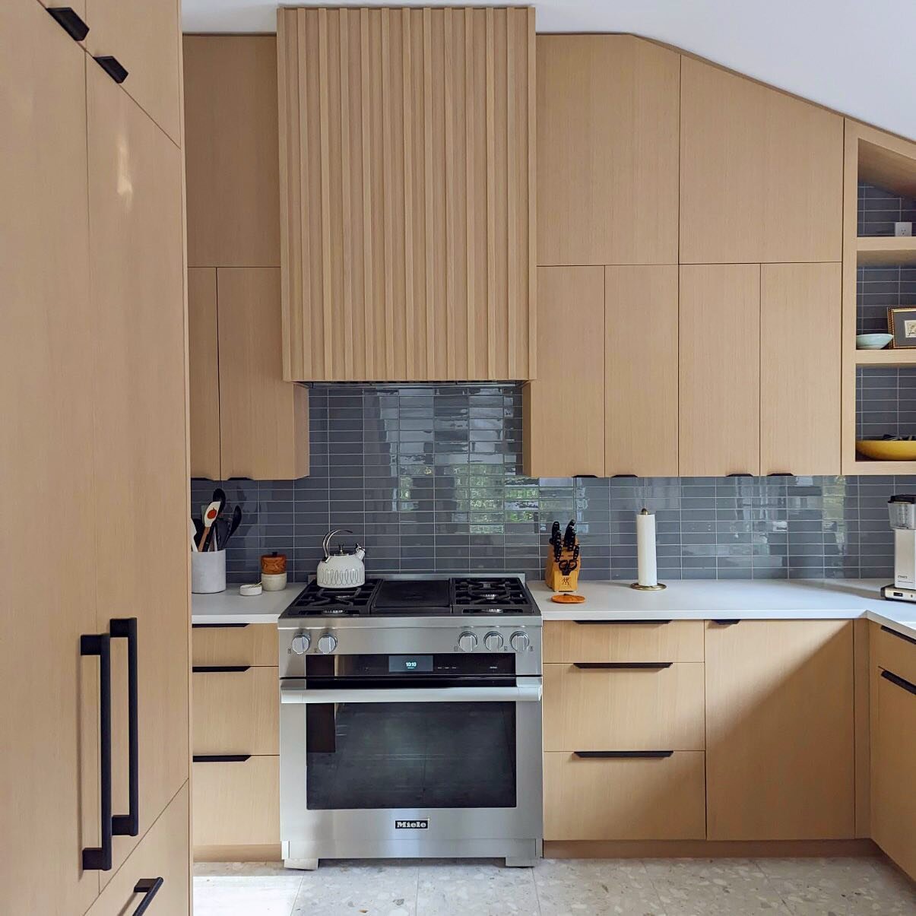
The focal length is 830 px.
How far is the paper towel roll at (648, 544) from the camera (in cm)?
318.4
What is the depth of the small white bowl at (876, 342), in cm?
308.8
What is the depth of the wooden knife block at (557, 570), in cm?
312.7
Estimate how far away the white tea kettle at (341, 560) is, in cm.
312.7
